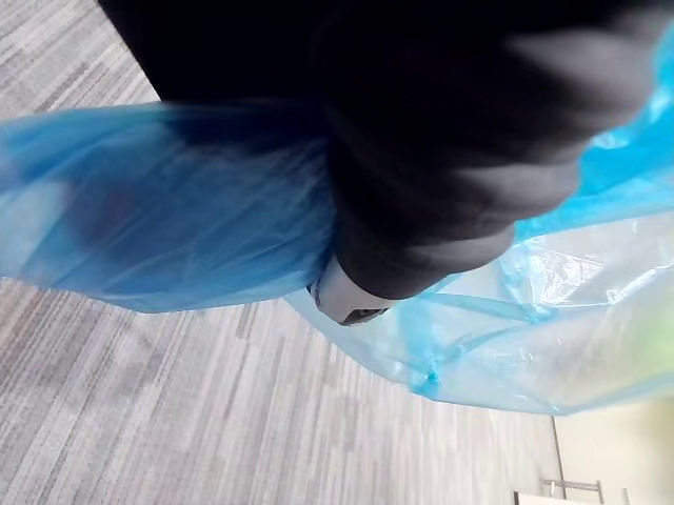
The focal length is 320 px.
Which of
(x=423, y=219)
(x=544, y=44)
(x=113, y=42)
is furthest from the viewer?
(x=113, y=42)

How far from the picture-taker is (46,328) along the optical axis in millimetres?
487

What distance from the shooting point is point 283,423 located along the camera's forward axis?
819 millimetres

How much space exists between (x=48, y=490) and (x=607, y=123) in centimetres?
71.1

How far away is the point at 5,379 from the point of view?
440mm

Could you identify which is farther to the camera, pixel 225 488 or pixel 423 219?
pixel 225 488

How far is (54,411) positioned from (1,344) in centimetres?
12.3

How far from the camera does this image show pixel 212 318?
0.708 meters

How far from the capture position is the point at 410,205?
83 mm

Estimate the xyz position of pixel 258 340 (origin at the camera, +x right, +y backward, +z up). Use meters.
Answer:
(-0.217, -0.799, -0.197)

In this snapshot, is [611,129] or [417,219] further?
[417,219]

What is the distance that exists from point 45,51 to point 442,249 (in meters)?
0.801

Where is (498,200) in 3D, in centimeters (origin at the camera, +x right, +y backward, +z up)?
(3.5, -7.3, 1.4)

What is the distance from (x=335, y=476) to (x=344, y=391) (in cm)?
23.0

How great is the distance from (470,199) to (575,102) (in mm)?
27

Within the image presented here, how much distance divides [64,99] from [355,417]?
108.2 cm

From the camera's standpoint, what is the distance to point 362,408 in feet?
3.587

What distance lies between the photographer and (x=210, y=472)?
0.642m

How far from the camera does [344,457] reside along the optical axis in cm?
98.0

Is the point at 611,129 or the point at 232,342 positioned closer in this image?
the point at 611,129

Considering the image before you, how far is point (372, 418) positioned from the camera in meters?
1.130

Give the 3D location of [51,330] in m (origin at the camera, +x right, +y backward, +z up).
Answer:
(-0.455, -0.491, -0.107)

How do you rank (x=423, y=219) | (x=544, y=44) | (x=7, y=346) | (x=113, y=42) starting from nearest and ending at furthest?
(x=544, y=44)
(x=423, y=219)
(x=7, y=346)
(x=113, y=42)
